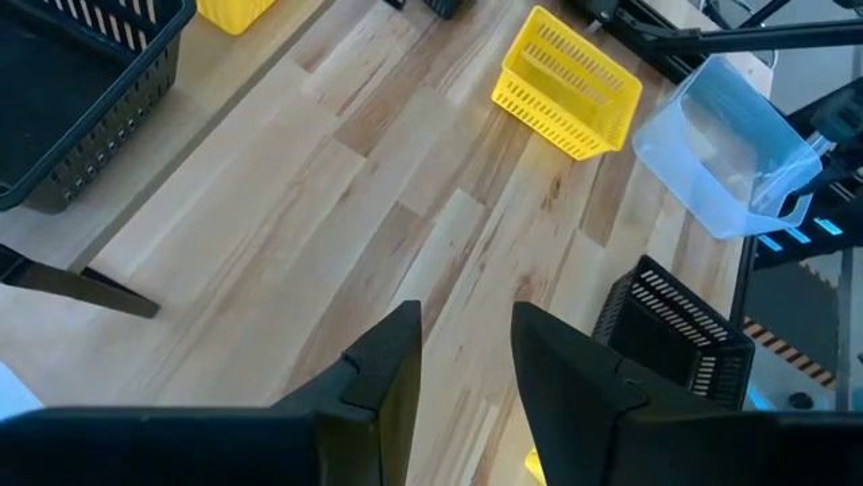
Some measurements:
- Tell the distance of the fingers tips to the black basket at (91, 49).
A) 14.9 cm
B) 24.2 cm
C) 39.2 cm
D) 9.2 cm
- B)
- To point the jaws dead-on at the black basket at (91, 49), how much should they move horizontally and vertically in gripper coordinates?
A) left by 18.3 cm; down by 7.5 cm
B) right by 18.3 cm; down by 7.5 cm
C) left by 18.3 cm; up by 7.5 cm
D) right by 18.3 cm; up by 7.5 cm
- C)
